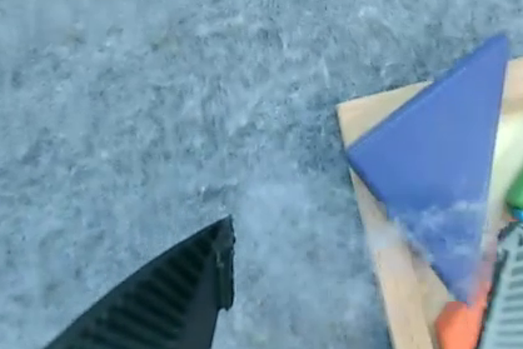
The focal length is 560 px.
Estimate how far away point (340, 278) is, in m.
0.154
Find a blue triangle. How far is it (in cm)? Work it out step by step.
Location: (423, 160)
Edge pixels: (348, 149), (491, 169)
Apparent span = sqrt((491 - 348)**2 + (169 - 149)**2) = 144 px
Real span ~ 3.3 cm
Depth = focal length * real span / apparent span = 560 * 3.3 / 144 = 12.8 cm
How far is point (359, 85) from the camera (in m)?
0.151
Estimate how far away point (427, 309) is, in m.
0.152
